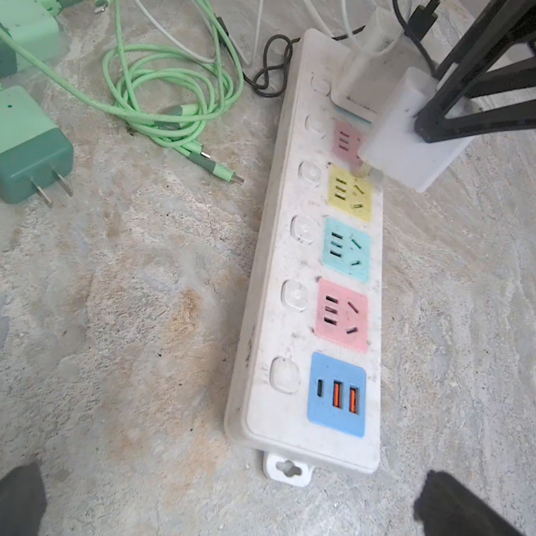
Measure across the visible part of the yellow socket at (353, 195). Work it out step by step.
Actual size ≈ 3.4 cm
Edge pixels: (328, 183), (372, 204)
Size in the image = sqrt((372 - 328)^2 + (204 - 183)^2) = 49 px
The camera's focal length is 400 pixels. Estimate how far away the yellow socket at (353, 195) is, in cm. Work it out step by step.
Distance = focal length * actual size / size in the image = 400 * 3.4 / 49 = 27.8 cm
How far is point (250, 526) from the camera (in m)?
0.201
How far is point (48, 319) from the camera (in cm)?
20.5
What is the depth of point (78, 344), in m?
0.206
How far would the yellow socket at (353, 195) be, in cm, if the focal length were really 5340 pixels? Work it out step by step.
Distance = focal length * actual size / size in the image = 5340 * 3.4 / 49 = 370.5 cm
